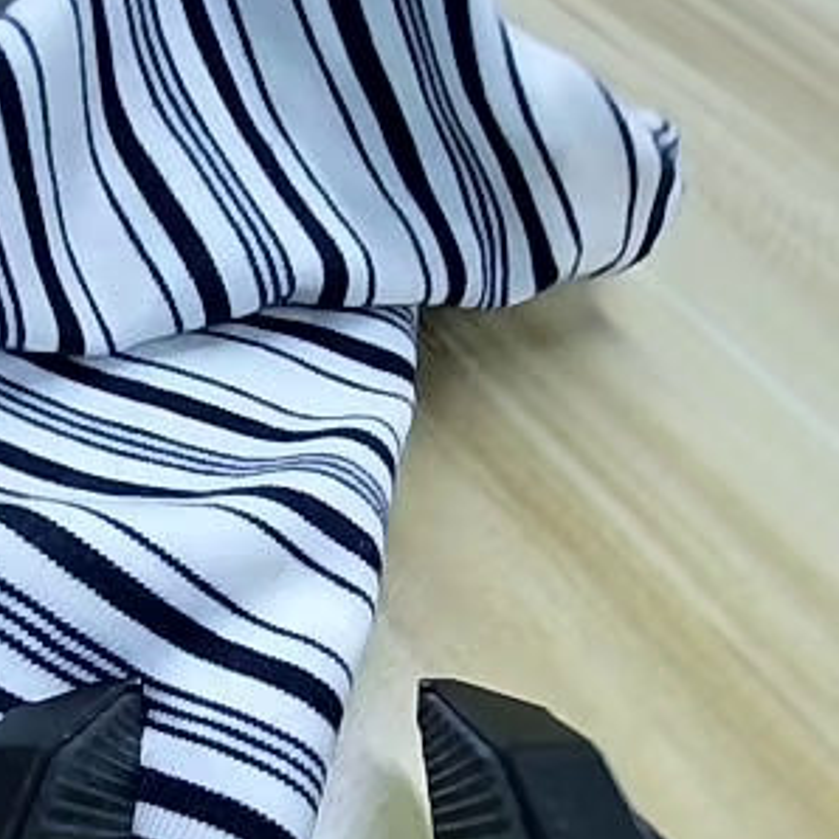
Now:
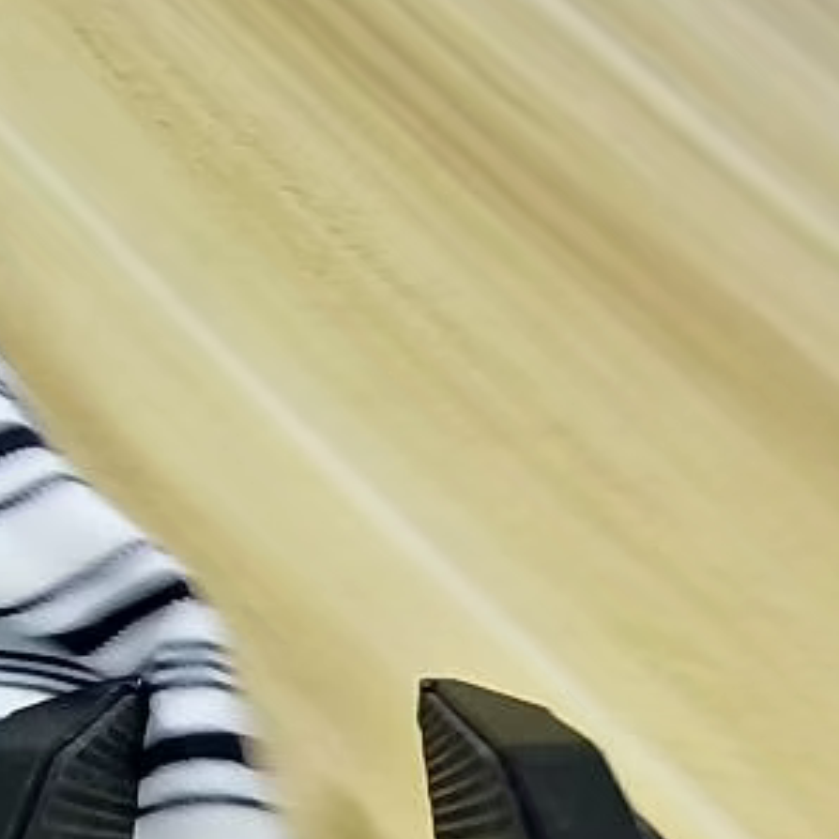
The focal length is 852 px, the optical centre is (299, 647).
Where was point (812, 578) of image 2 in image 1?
out of view
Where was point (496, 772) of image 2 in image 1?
on the gripper
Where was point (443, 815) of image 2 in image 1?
on the gripper
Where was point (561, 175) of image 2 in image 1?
out of view
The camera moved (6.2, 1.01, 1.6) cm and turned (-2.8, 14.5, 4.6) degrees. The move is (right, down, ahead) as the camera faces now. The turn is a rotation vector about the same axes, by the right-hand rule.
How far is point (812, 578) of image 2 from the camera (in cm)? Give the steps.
In image 1: out of view, so can't triangulate
Depth by eye ≈ 15.6 cm
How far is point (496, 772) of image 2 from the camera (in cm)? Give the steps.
In image 1: it moves with the camera, so can't triangulate
Depth by eye ≈ 7.2 cm
